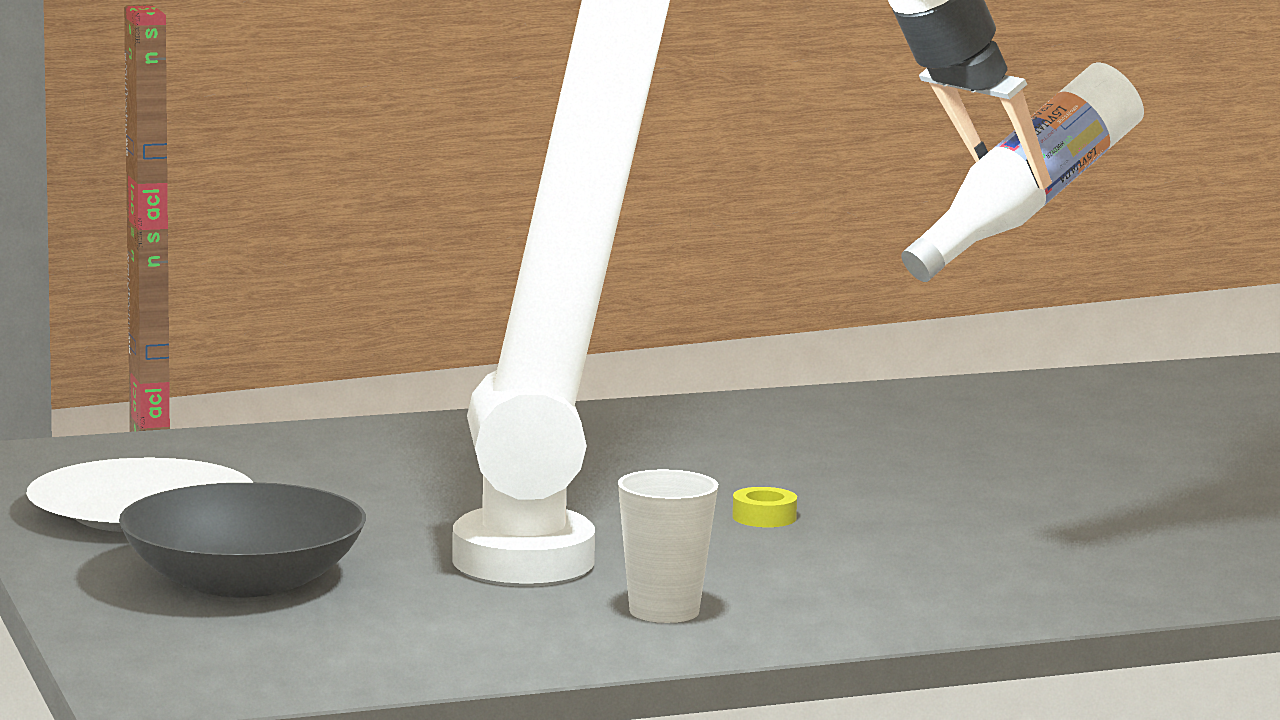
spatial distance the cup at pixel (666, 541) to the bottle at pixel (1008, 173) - 0.39 metres.
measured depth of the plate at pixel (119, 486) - 2.77 metres.
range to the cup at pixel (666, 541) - 2.47 metres.
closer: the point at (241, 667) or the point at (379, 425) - The point at (241, 667).
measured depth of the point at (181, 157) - 6.34 metres.
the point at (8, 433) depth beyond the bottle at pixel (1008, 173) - 3.28 metres.
